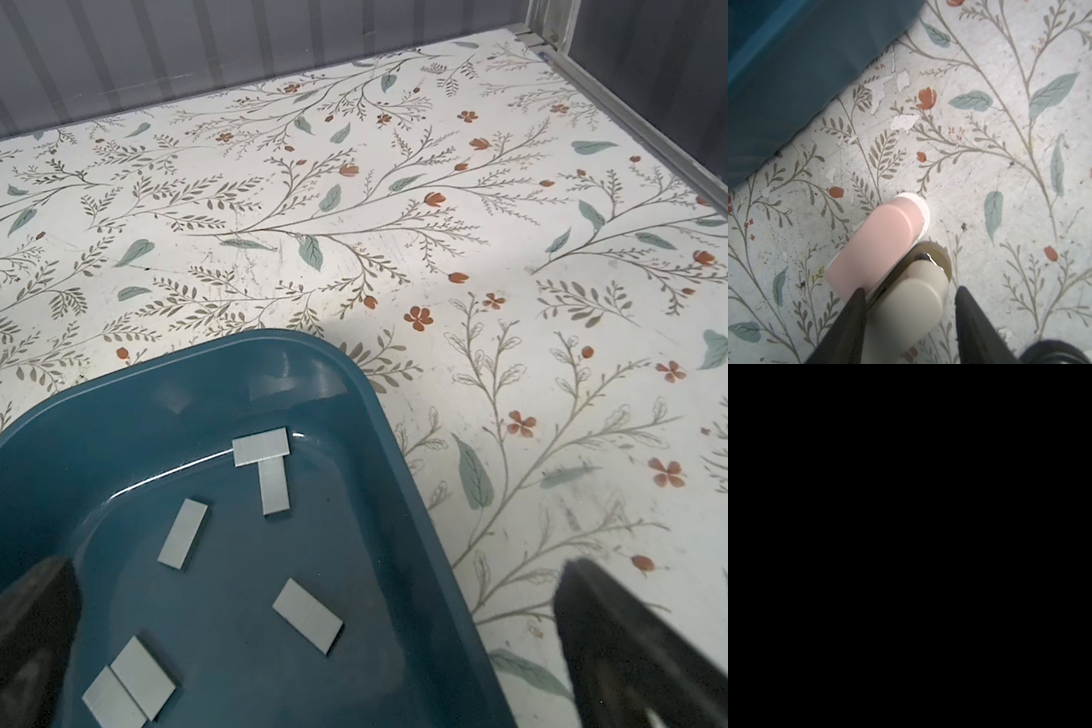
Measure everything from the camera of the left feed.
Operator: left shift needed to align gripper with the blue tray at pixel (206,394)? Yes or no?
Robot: Yes
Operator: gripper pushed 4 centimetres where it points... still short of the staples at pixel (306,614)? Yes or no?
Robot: Yes
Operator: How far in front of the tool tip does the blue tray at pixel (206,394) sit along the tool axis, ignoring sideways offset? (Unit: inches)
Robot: Roughly 4.8 inches ahead of the tips.
